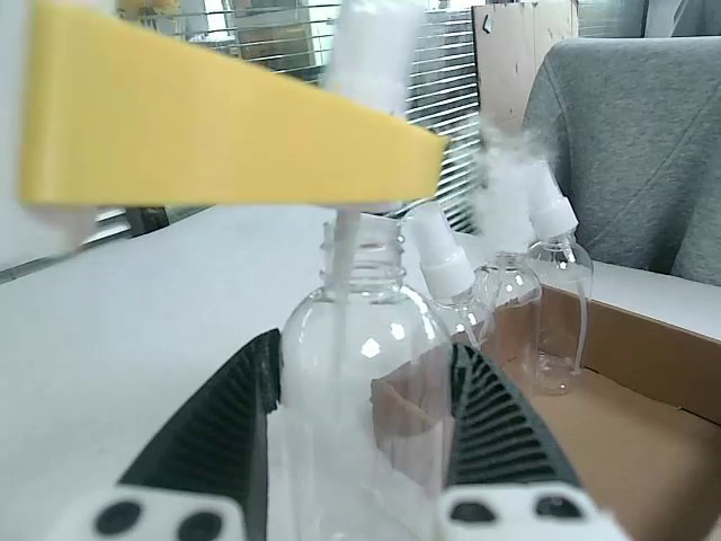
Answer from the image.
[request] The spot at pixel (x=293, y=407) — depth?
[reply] 128 millimetres
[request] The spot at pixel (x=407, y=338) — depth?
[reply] 126 millimetres
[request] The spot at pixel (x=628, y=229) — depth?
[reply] 547 millimetres
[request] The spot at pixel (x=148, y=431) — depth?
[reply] 367 millimetres
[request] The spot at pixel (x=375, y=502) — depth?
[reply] 135 millimetres
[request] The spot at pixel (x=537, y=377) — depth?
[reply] 356 millimetres
